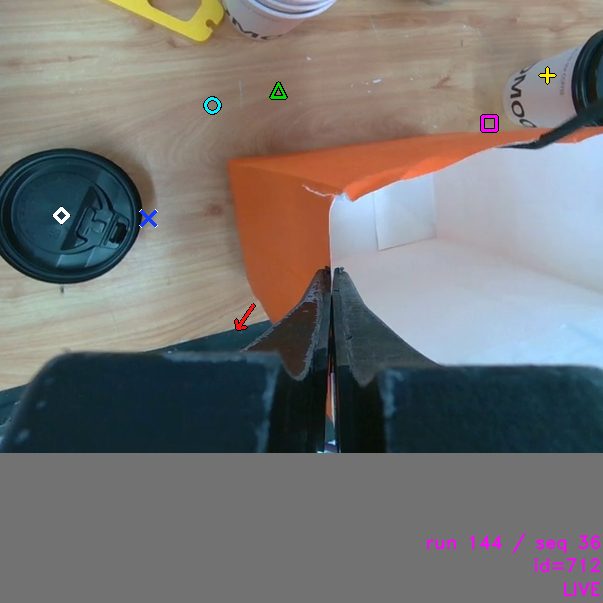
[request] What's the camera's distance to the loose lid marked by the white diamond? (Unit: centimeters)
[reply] Approx. 30.2 cm.
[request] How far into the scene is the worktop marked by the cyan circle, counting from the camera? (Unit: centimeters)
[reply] Approx. 36.0 cm.
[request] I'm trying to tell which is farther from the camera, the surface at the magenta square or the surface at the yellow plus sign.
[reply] The surface at the magenta square.
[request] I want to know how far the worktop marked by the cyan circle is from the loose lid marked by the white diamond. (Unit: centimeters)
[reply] Approx. 14.7 cm.
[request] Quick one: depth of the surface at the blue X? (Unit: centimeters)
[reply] Approx. 36.1 cm.
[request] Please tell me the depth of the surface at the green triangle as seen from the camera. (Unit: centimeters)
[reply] Approx. 37.2 cm.
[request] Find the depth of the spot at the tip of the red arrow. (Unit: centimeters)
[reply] Approx. 39.9 cm.
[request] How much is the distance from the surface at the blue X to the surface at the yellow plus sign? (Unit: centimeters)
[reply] Approx. 39.1 cm.
